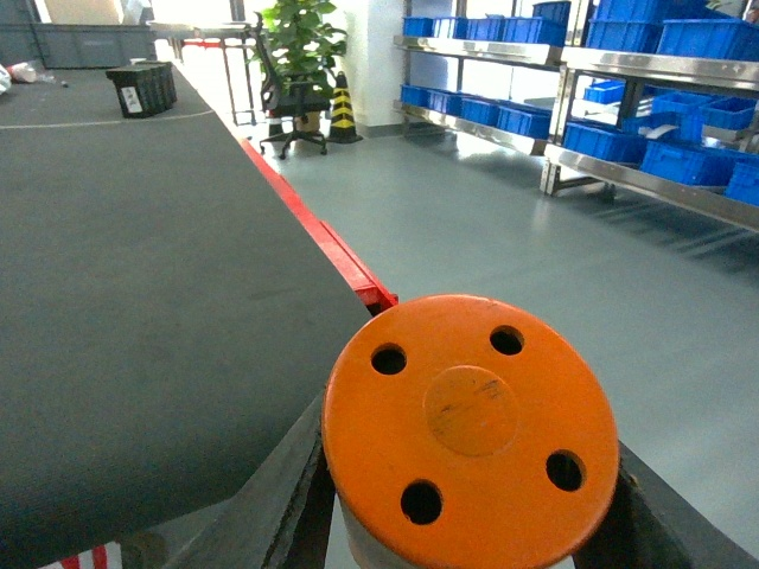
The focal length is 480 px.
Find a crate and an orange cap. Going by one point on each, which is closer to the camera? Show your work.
Crate: at (620, 38), depth ≈ 246.5 cm
Orange cap: at (470, 432), depth ≈ 6.8 cm
Compare the depths: 6.8 < 246.5
Closer: orange cap
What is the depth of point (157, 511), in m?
0.362
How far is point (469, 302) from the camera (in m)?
0.078
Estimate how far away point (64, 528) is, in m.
0.335
